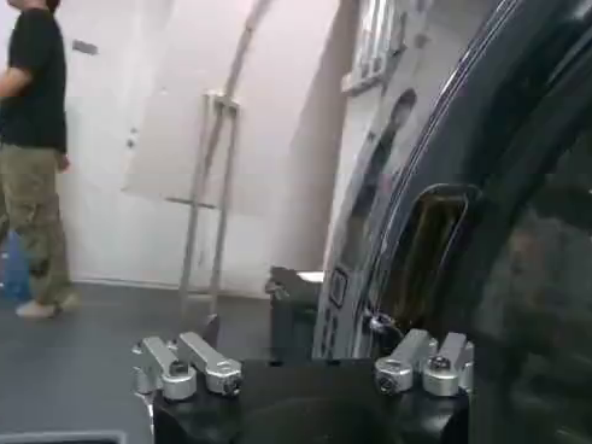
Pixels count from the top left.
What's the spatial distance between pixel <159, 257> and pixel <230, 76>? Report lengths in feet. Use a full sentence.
The direct distance between pixel <159, 257> and pixel <230, 76> works out to 6.7ft.

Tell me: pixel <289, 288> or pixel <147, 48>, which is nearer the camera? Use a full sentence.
Comparing pixel <289, 288> with pixel <147, 48>, the nearer to the camera is pixel <289, 288>.

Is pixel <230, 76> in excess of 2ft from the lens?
Yes.

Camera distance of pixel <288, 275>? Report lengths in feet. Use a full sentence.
The estimated depth of pixel <288, 275> from the camera is 5.4ft.

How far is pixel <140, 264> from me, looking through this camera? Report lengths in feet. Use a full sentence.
Pixel <140, 264> appears at a camera distance of 9.8ft.

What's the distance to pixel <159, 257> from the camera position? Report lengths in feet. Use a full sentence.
The camera is separated from pixel <159, 257> by 10.0ft.

